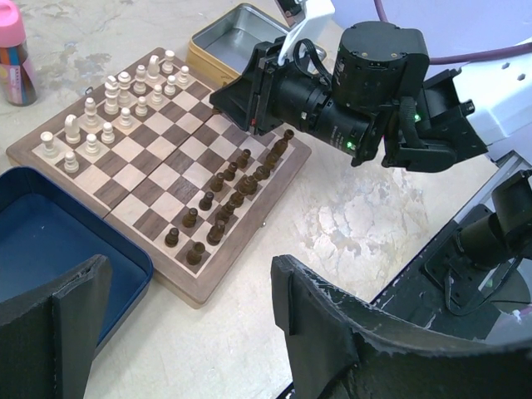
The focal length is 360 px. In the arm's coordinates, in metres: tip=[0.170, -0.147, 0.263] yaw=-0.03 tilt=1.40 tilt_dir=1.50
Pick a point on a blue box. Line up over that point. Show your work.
Blue box: pixel (21, 233)
Spot straight below the gripper: (149, 360)
Error right in the picture ~ -0.152 m
Error up in the picture ~ 0.122 m
Picture right, in the arm's axes = (cos(yaw), sin(yaw)) = (cos(-0.03), sin(-0.03)) = (1.000, -0.030)
Picture up, in the arm's axes = (-sin(yaw), cos(yaw)) = (0.030, 1.000)
Move = error right * picture right + error up * picture up = -0.152 * (1.000, -0.030) + 0.122 * (0.030, 1.000) = (-0.148, 0.127) m
New position = tip + move = (0.170, -0.147) + (-0.148, 0.127) = (0.022, -0.020) m
Length of the move = sqrt((-0.148)**2 + 0.127**2) = 0.195 m
Lined up to begin with (within 0.02 m)? 0.195 >= 0.02, so no
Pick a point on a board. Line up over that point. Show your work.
Board: pixel (141, 182)
Spot straight below the gripper: (149, 360)
Error right in the picture ~ -0.031 m
Error up in the picture ~ 0.191 m
Picture right, in the arm's axes = (cos(yaw), sin(yaw)) = (cos(-0.03), sin(-0.03)) = (1.000, -0.030)
Picture up, in the arm's axes = (-sin(yaw), cos(yaw)) = (0.030, 1.000)
Move = error right * picture right + error up * picture up = -0.031 * (1.000, -0.030) + 0.191 * (0.030, 1.000) = (-0.025, 0.192) m
New position = tip + move = (0.170, -0.147) + (-0.025, 0.192) = (0.145, 0.045) m
Length of the move = sqrt((-0.025)**2 + 0.192**2) = 0.194 m
Lined up to begin with (within 0.02 m)? 0.194 >= 0.02, so no
